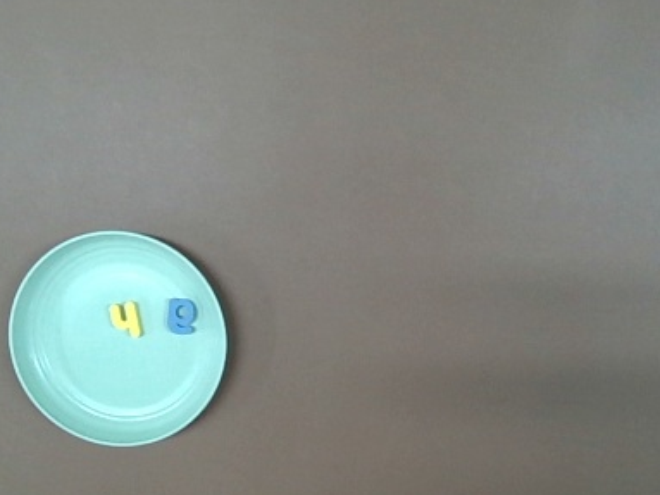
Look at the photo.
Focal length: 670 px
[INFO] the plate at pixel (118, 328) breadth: 199 mm
